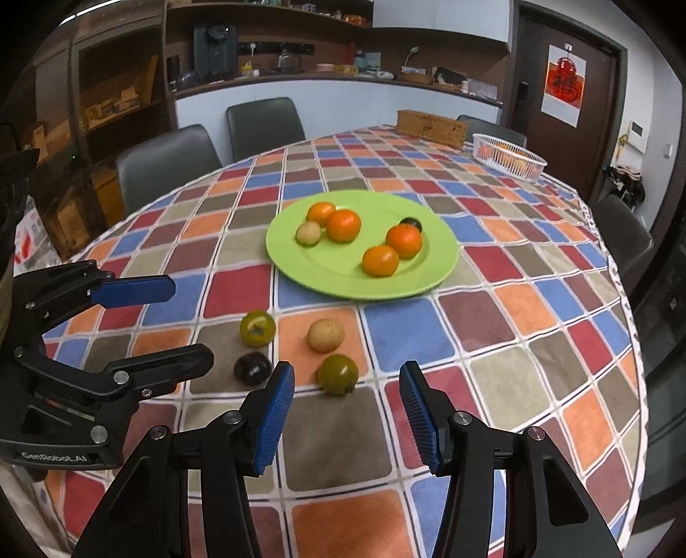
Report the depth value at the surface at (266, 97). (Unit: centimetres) 94.1 cm
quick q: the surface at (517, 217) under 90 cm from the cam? yep
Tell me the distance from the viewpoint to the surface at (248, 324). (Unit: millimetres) 192 mm
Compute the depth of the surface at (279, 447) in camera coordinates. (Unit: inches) 5.9 in
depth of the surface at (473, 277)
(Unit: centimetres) 27.6 cm
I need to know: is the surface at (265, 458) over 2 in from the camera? yep
